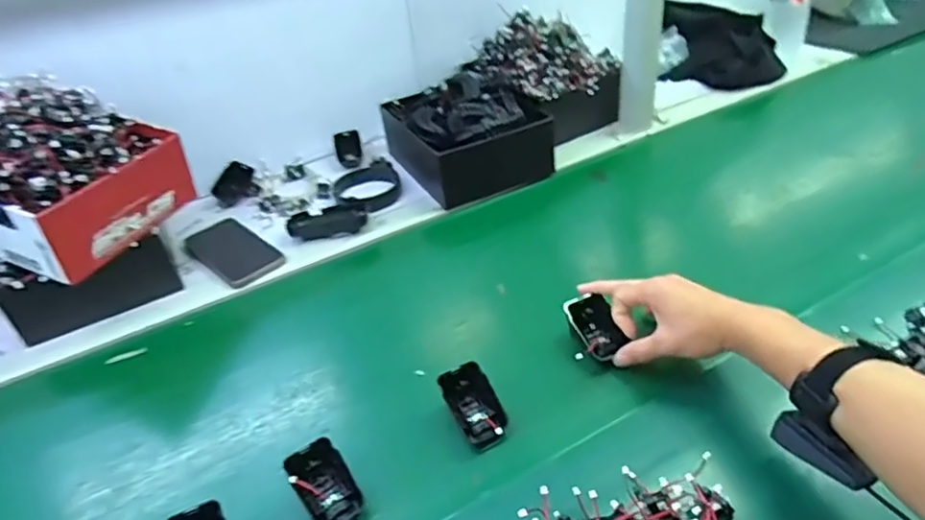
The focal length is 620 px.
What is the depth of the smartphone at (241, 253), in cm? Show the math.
Edge pixels: (184, 240), (285, 261)
Real size across the view ~ 13.7 cm
Size in pixels = sqrt((285 - 184)**2 + (261 - 240)**2) = 103 px
Depth = focal length * real size / size in pixels = 620 * 13.7 / 103 = 82.5 cm
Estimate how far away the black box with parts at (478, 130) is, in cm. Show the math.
Edge pixels: (394, 158), (543, 112)
Real size across the view ~ 23.5 cm
Size in pixels = sqrt((543 - 394)**2 + (158 - 112)**2) = 156 px
Depth = focal length * real size / size in pixels = 620 * 23.5 / 156 = 93.4 cm
